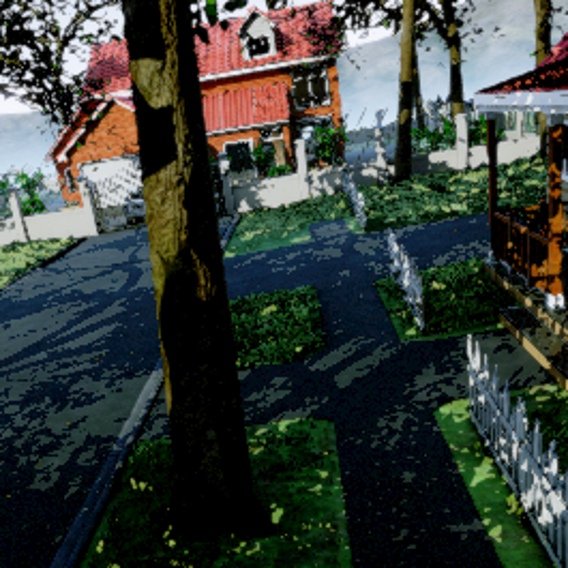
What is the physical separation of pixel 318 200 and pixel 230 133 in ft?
46.0

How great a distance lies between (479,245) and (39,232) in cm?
2100

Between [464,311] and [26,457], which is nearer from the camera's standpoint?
[26,457]

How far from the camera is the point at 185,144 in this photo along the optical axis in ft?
21.0

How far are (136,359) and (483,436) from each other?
7.19 meters

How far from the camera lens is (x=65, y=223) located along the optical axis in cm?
3069

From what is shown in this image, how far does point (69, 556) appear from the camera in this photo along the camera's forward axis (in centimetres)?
680

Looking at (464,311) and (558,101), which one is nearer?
(558,101)

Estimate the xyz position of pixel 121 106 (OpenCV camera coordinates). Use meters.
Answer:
(-8.69, -9.13, 36.90)

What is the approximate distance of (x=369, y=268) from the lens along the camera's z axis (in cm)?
1662

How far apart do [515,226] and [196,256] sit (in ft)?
24.5

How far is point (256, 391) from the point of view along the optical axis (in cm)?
1027

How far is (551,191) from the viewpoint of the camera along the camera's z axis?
1023 cm

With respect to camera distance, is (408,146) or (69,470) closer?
(69,470)

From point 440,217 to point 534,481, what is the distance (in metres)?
15.8

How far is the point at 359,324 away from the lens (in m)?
12.6

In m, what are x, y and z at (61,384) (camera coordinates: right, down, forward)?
(-4.04, 1.85, 11.97)

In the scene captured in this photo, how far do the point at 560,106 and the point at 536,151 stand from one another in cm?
2199

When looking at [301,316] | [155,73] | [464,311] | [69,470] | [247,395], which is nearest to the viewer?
[155,73]

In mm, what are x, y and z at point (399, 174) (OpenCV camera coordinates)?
(4563, -4224, 28945)

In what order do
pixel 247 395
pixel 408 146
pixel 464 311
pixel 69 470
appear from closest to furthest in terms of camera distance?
pixel 69 470 < pixel 247 395 < pixel 464 311 < pixel 408 146

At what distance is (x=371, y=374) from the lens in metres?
10.3

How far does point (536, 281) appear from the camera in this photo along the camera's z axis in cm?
1138
